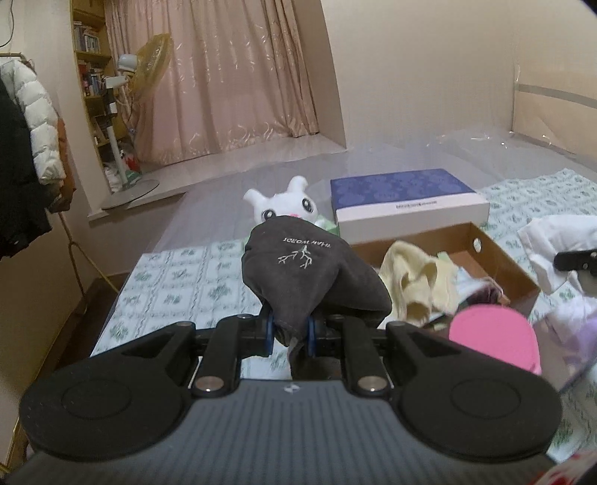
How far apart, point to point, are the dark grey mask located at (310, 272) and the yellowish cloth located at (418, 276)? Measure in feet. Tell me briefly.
Looks like 0.9 feet.
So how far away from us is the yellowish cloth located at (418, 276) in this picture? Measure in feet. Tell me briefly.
The camera is 1.1 feet from the yellowish cloth located at (418, 276).
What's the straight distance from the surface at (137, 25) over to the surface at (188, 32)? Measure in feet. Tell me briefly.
About 1.5 feet, straight-line.
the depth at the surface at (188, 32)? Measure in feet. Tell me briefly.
Roughly 5.0 feet from the viewpoint.
